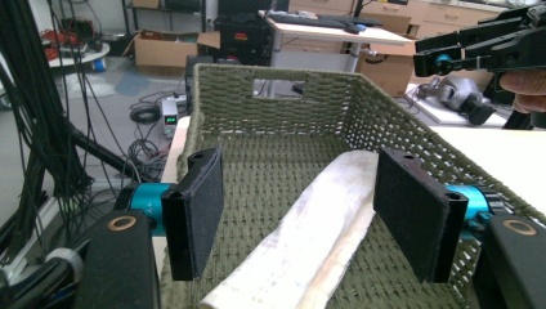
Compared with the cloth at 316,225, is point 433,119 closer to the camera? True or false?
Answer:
False
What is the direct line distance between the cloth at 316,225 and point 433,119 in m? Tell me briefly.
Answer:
Straight line: 2.42 metres.
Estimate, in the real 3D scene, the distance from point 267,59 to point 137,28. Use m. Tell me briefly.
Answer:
Just about 1.38 metres.
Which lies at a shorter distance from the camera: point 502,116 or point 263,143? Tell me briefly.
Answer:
Point 263,143 sits closer.
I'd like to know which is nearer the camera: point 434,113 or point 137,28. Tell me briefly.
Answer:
Point 434,113.
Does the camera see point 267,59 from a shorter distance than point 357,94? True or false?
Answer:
False
